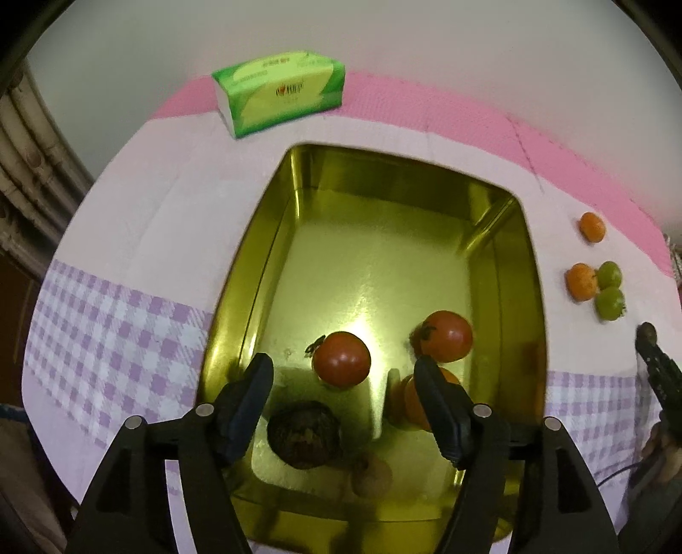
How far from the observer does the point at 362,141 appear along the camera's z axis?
23.5 cm

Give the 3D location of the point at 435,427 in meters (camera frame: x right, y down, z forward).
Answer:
(0.033, 0.050, 0.081)

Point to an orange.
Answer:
(411, 399)

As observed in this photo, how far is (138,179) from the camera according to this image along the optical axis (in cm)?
20.7

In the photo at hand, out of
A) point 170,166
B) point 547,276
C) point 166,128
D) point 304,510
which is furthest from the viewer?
point 166,128

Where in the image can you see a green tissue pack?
(279,92)

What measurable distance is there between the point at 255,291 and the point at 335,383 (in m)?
0.073

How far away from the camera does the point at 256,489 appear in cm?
11.8

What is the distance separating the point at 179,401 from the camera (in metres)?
0.135

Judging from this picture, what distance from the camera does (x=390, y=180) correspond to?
0.588 feet

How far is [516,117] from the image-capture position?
29.4 cm

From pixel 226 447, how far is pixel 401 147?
0.275 meters

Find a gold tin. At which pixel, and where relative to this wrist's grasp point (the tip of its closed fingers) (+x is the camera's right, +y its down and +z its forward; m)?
(524, 273), offset (0.122, -0.045, 0.014)

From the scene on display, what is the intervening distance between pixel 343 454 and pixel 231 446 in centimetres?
8.8

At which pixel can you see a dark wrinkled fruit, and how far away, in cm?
(305, 435), 11.1 cm

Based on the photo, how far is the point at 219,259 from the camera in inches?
6.84

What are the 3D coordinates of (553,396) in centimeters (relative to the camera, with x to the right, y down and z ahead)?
(16.9, 8.7, 14.6)

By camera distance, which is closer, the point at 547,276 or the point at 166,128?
the point at 547,276

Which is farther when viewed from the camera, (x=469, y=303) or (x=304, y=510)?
(x=469, y=303)

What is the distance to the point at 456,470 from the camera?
0.127 metres

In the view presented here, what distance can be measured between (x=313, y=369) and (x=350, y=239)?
93 millimetres
